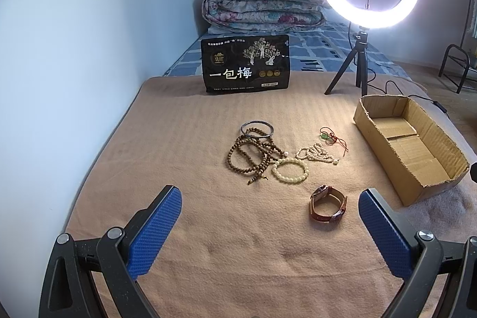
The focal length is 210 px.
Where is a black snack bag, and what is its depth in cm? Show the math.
Location: (239, 63)
Edge pixels: (244, 35), (247, 91)
Size in the image = √((247 − 244)² + (91 − 35)²) = 56 px
Physical size ≈ 15.1 cm
Depth = focal length × physical size / size in the image = 210 × 15.1 / 56 = 56.6 cm
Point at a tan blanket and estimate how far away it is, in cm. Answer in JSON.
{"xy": [245, 252], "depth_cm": 26.0}
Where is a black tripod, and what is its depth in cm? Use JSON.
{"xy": [360, 47], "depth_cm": 48.2}
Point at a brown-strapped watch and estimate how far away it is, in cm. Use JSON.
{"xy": [321, 191], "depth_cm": 31.6}
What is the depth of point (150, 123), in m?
0.474
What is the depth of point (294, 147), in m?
0.418
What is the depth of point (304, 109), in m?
0.525
